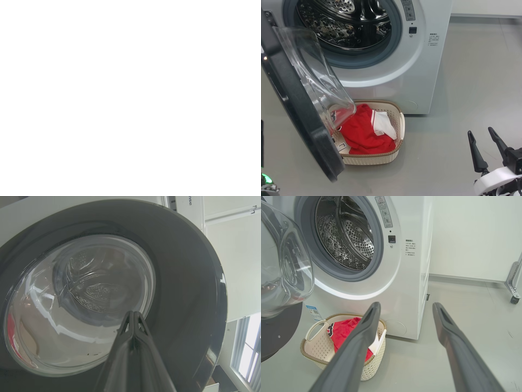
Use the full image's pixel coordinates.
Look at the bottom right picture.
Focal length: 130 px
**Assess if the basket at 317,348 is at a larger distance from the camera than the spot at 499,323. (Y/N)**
N

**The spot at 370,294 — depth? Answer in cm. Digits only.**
52.8

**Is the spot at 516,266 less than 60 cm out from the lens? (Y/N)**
N

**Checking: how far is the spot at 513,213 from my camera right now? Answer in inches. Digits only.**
27.0

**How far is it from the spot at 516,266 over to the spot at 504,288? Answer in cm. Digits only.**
18.9

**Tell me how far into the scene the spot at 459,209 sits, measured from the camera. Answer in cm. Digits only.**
77.1

